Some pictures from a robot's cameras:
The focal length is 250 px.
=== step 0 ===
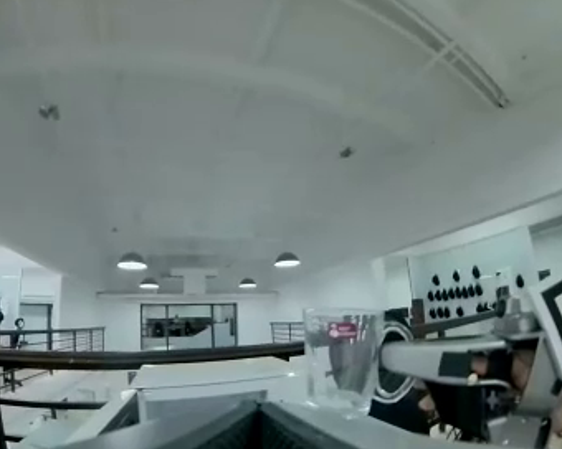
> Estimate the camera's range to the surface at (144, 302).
~23.2 feet.
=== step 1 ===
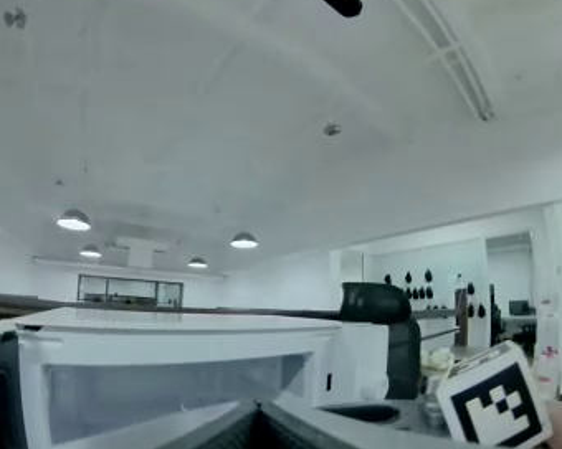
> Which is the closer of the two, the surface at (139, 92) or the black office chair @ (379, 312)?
The black office chair @ (379, 312).
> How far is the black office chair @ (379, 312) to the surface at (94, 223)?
~23.3 feet.
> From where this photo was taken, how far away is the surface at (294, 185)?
~17.2 feet.
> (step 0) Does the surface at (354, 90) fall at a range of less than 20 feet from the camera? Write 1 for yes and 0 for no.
1
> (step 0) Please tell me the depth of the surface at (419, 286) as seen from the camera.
~18.8 feet.
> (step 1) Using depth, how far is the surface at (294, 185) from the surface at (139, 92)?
~10.8 feet.
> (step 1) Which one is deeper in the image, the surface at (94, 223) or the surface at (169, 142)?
The surface at (94, 223).
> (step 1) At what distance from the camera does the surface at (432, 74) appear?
~9.0 feet.
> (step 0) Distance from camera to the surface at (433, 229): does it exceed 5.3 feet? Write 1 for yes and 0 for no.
1
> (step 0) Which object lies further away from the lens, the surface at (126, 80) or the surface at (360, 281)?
The surface at (360, 281).
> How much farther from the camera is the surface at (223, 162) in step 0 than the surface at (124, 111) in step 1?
3.1 feet.
